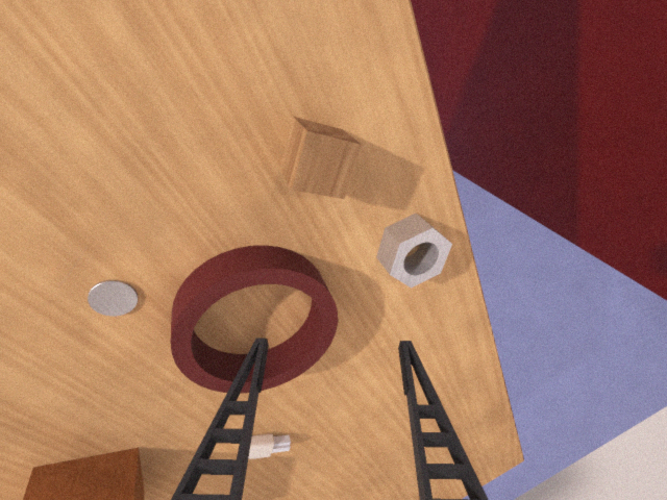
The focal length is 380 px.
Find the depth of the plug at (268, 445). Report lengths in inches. About 11.8 inches.
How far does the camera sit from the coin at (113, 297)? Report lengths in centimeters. About 20.0 centimeters.
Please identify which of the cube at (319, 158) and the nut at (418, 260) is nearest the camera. The cube.
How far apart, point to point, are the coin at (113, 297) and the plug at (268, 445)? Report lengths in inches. About 7.0 inches.
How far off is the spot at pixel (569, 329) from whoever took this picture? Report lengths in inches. About 88.8 inches.
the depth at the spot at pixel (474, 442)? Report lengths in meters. About 0.456 meters.
